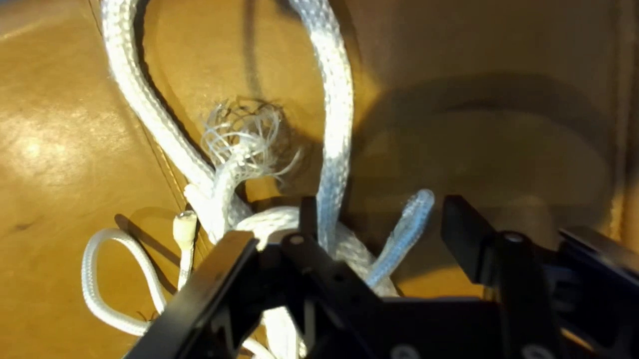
real distance the tan leather chair seat at pixel column 55, row 190 to pixel column 33, row 97: 0.057 meters
depth of the tan leather chair seat at pixel column 55, row 190: 0.229 meters
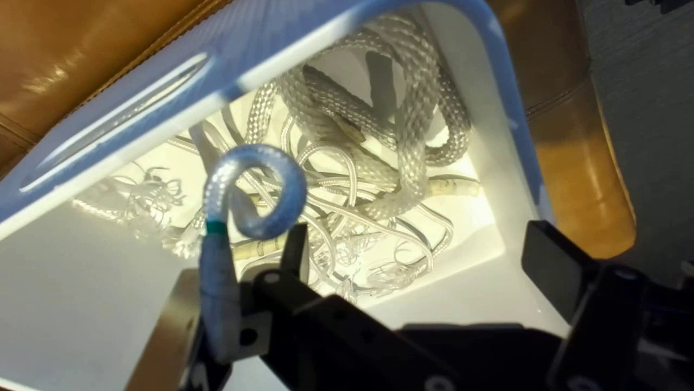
real distance pixel column 652, row 195 to pixel column 211, row 341: 1.850 meters
depth of pixel column 595, row 164: 0.372 meters
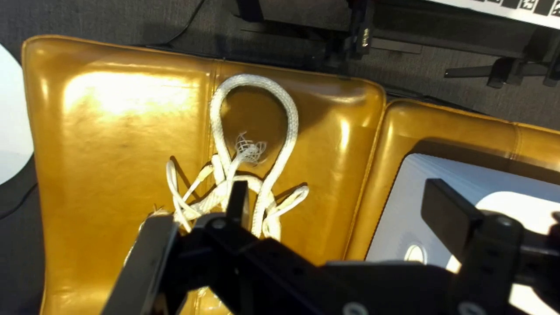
real distance the chair seat at pixel column 109, row 174 to the white bin at pixel column 399, row 205: 0.385 meters
depth of pixel column 172, row 80: 0.414 meters
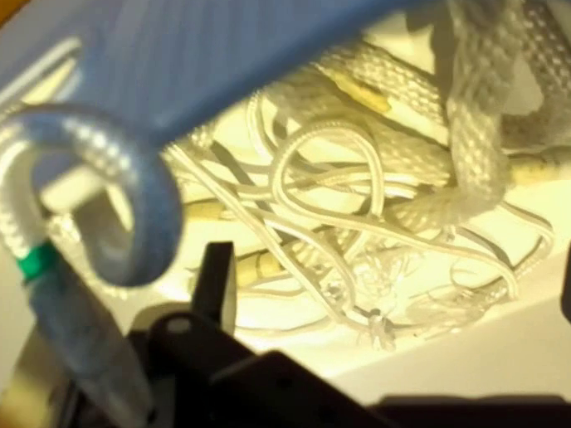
real distance pixel column 86, row 362 to pixel column 75, row 387: 0.005 meters
depth of pixel column 293, row 390: 0.091 meters
